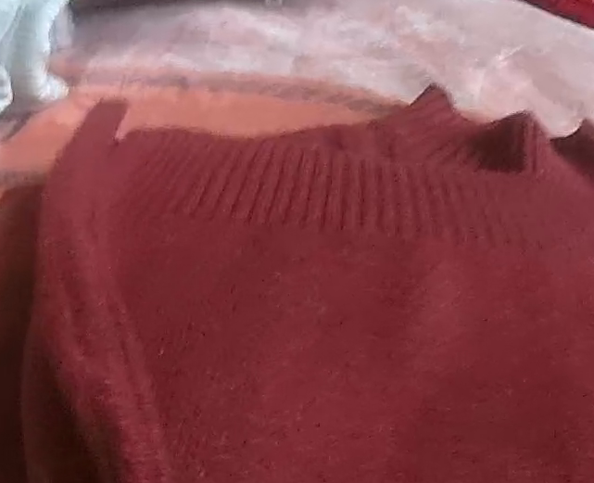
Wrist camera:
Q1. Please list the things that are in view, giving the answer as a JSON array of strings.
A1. ["dark red knitted garment with a ribbed edge", "pink, white and orange patterned surface", "pale whitish-green item at the upper left"]

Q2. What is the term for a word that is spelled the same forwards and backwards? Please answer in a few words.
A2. A palindrome.

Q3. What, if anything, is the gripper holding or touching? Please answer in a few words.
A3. Nothing visible; no gripper is in view.

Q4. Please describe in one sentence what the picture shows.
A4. The picture shows a dark red knitted garment with a ribbed edge lying on a pink, white and orange patterned surface, with a pale item partly visible in the upper left corner.

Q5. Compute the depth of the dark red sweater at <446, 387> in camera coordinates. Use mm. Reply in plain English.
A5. Along the camera's viewing axis, the dark red sweater at <446, 387> is 158 millimeters out.

